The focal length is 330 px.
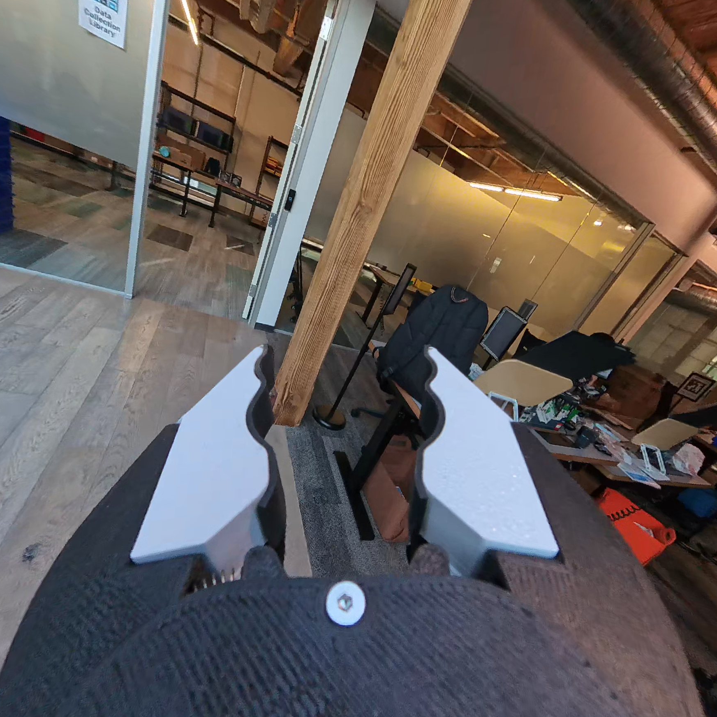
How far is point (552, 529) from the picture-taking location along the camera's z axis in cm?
6.3

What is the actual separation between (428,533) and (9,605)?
1.41 metres

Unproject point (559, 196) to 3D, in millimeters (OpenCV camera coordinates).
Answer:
(1971, -1570, 3383)

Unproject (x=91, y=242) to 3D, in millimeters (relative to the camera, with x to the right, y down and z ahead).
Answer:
(-2616, -1111, 3245)

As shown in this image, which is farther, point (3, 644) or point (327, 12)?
point (327, 12)

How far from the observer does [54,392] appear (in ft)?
5.04

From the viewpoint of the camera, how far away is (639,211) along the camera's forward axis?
12.197ft

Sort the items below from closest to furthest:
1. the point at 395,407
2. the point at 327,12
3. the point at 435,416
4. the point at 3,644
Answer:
the point at 435,416 < the point at 3,644 < the point at 395,407 < the point at 327,12

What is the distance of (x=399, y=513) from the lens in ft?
4.89

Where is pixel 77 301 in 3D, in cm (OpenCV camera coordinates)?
(-194.2, -38.1, 226.4)

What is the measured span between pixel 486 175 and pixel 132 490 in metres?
3.62

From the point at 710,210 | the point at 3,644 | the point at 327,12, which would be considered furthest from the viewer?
the point at 710,210

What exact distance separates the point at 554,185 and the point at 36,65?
3.95 m

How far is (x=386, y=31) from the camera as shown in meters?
2.38

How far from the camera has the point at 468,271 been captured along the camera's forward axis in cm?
348.4

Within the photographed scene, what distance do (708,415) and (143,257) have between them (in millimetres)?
4634

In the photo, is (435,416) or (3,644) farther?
(3,644)

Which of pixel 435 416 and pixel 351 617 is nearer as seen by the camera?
pixel 351 617

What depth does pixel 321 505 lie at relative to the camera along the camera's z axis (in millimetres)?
1588

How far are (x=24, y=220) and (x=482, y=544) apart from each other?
4532 mm

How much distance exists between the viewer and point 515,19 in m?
2.51

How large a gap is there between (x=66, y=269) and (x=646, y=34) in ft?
13.30

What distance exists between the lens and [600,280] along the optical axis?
13.508 feet
